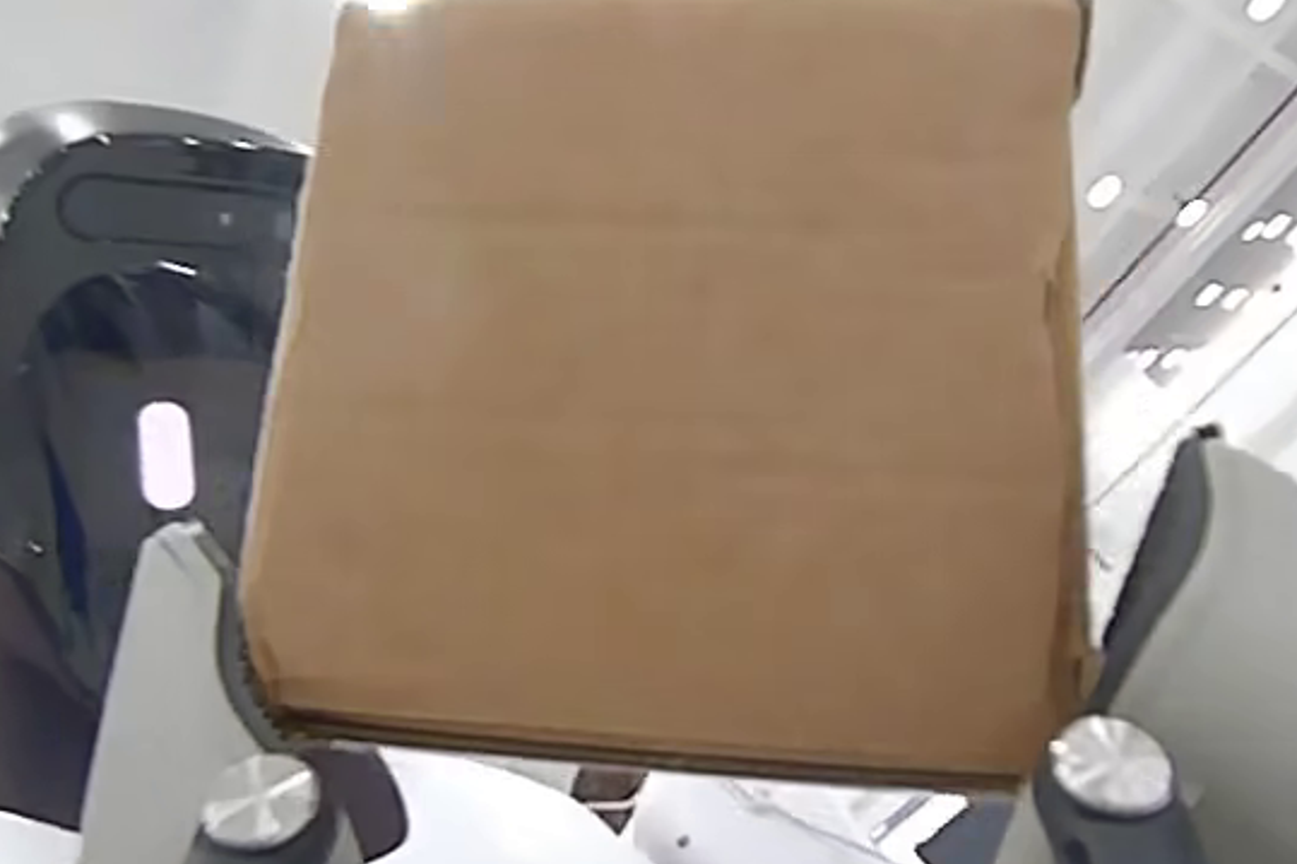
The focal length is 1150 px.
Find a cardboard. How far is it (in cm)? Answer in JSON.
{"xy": [672, 429], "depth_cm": 11.1}
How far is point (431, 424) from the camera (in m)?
0.112
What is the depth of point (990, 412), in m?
0.108
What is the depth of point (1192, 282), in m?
7.171
